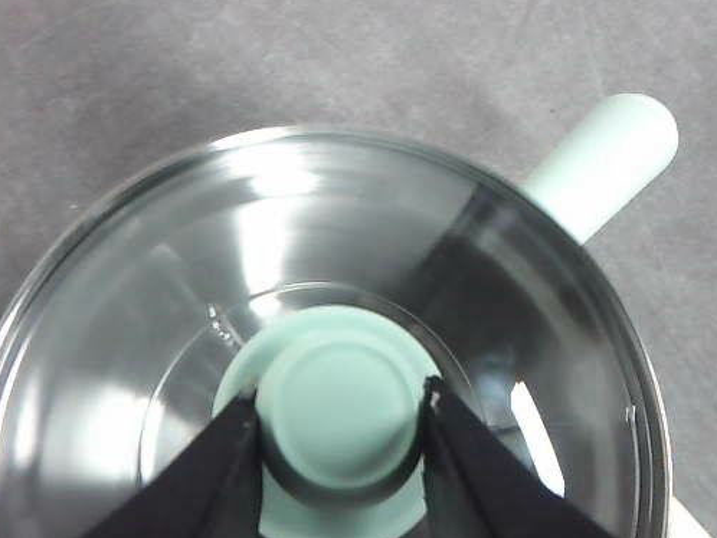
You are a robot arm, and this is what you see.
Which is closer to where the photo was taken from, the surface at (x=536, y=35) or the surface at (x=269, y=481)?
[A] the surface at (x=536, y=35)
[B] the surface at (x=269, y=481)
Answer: B
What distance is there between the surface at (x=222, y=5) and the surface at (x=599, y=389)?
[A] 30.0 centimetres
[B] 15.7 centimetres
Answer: A
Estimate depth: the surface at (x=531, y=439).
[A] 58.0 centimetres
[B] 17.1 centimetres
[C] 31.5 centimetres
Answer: B
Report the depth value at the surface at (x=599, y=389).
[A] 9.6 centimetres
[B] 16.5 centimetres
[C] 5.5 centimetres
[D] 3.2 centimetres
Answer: B
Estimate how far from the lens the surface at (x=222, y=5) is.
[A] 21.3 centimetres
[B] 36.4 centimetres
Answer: B
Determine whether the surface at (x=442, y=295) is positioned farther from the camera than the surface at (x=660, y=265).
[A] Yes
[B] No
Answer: B
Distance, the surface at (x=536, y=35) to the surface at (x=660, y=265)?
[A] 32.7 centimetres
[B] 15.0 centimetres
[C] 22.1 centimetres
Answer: B
